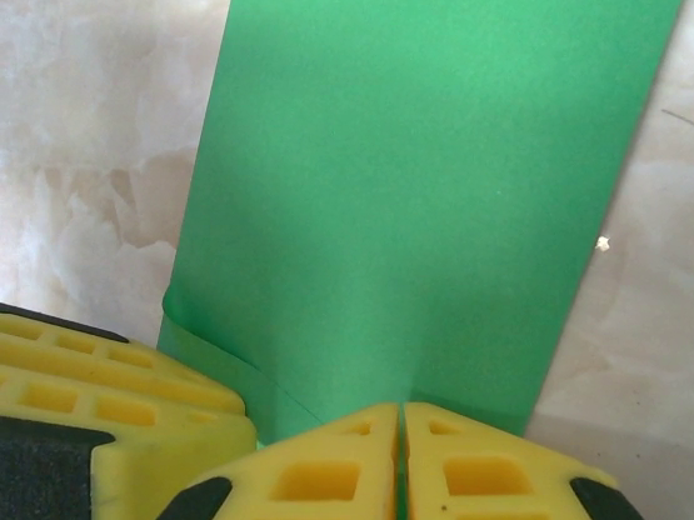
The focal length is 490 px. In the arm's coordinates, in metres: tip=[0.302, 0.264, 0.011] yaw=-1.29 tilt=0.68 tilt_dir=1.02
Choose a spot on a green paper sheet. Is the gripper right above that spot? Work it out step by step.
Green paper sheet: at (427, 104)
Going straight down, the gripper lands at: (408, 423)
Gap right in the picture ≈ 0.006 m
Gap up in the picture ≈ 0.060 m
Picture right, in the arm's axes = (cos(yaw), sin(yaw)) = (cos(-1.29), sin(-1.29)) = (0.277, -0.961)
Picture up, in the arm's axes = (-sin(yaw), cos(yaw)) = (0.961, 0.277)
Move = gap right × picture right + gap up × picture up = 0.006 × (0.277, -0.961) + 0.060 × (0.961, 0.277) = (0.059, 0.011) m
New position = tip + move = (0.302, 0.264) + (0.059, 0.011) = (0.361, 0.275) m
Distance to move = √(0.059² + 0.011²) = 0.060 m
Lined up (within 0.02 m)? 0.060 ≥ 0.02, so no
